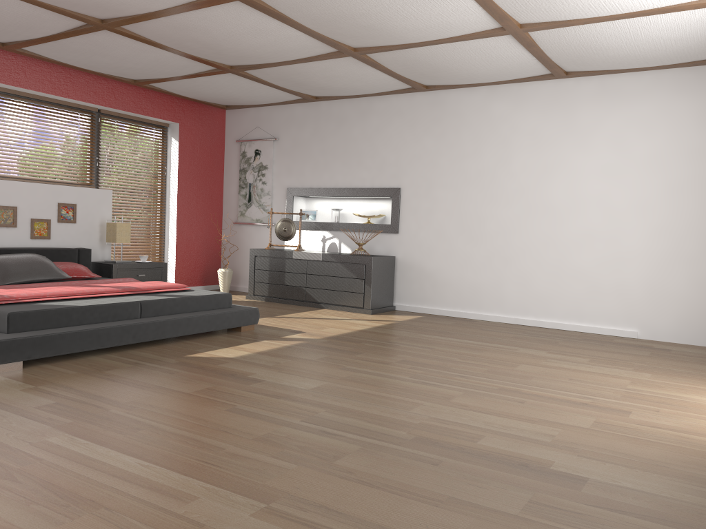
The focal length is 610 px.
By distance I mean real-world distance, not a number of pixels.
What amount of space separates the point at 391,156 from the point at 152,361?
395 centimetres

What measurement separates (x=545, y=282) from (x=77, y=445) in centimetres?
472

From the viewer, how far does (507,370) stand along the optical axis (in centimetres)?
399

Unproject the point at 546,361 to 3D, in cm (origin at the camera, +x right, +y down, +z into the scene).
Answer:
(137, 69, 432)

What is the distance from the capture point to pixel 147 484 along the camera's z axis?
201 cm

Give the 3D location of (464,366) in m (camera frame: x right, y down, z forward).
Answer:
(0.74, 0.68, 4.04)

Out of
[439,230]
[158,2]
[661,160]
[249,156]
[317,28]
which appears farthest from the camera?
[249,156]

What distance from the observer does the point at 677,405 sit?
3.30m

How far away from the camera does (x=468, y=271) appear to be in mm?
6417

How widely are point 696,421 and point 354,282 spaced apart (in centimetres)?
394

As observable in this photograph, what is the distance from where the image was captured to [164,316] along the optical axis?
4.43m

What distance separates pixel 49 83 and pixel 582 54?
5.01 meters

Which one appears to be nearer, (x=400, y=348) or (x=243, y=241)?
(x=400, y=348)

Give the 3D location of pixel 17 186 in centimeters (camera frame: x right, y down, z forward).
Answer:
(-318, -74, 580)

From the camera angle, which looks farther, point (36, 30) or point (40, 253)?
point (40, 253)

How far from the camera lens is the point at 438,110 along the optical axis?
6557 millimetres

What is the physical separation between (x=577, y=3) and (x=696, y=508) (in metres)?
3.01

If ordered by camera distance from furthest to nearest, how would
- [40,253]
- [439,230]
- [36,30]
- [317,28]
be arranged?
[439,230] > [40,253] > [36,30] > [317,28]

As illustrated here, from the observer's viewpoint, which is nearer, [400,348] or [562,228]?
[400,348]

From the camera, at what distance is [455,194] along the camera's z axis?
6477 millimetres

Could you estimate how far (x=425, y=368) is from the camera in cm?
393

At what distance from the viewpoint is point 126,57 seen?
5467 mm

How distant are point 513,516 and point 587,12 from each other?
3.37 m
